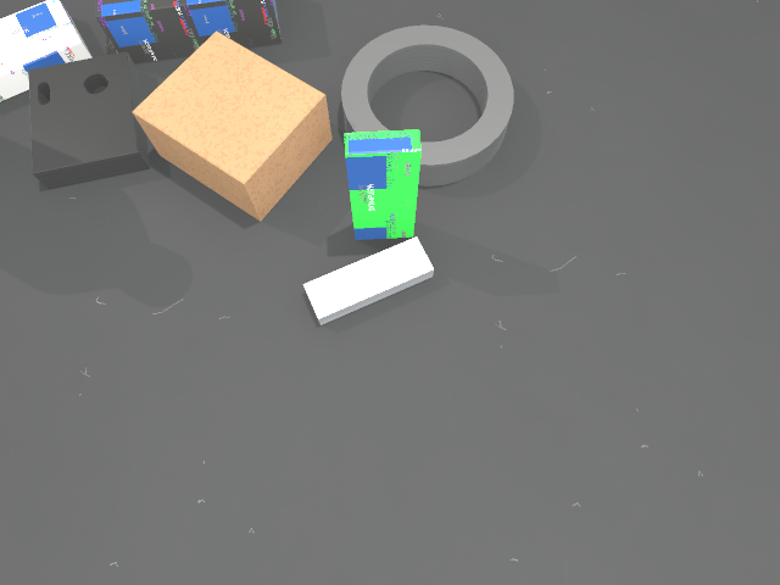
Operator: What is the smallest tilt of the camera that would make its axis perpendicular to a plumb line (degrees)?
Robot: 69
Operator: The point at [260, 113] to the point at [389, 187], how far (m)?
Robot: 0.09
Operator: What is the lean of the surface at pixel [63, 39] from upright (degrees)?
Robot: 89
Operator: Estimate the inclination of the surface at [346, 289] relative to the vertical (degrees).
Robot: 90
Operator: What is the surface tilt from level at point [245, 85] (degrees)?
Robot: 0
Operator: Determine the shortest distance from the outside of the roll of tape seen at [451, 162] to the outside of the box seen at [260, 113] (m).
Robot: 0.01
